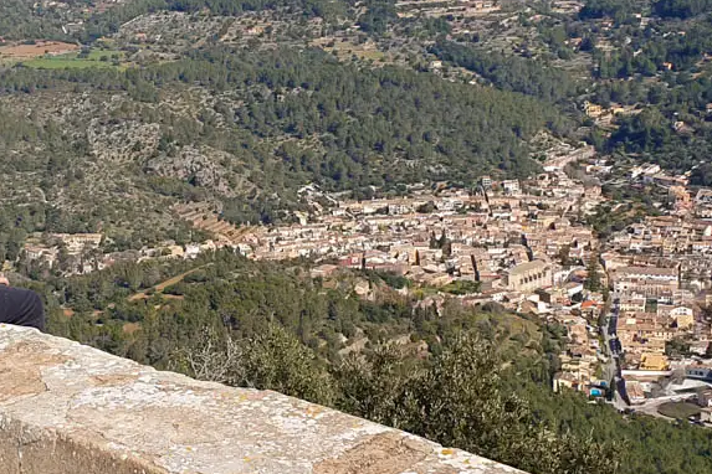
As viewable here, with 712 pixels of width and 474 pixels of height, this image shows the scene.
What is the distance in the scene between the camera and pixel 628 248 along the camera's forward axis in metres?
46.4

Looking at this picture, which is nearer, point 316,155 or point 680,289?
point 680,289

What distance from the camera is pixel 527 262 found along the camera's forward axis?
41601 millimetres

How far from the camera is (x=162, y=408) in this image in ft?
10.1

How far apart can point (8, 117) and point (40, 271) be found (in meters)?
26.3

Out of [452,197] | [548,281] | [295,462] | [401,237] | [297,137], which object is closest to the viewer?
[295,462]

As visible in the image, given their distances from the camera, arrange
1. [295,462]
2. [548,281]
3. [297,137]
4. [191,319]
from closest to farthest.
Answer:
1. [295,462]
2. [191,319]
3. [548,281]
4. [297,137]

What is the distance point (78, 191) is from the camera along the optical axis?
5092cm

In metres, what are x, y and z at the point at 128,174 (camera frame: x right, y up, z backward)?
(-12.67, 3.48, -55.54)

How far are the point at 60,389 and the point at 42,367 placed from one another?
213 millimetres

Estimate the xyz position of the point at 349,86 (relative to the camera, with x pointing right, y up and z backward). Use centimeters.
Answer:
(-48, 1149, -7637)

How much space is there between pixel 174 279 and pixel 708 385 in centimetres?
1735

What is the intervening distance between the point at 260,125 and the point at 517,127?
18107mm

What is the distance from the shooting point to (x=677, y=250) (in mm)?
45625

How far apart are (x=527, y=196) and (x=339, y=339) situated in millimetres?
34138

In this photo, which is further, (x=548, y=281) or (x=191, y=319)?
(x=548, y=281)

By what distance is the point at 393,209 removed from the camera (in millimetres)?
55230

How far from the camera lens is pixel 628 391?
2761 cm

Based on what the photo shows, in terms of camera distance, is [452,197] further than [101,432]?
Yes

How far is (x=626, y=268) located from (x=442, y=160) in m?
25.8

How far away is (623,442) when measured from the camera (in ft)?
55.2

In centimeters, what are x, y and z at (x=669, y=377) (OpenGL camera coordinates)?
(888, -398, -2965)

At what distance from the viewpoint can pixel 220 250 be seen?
135 feet
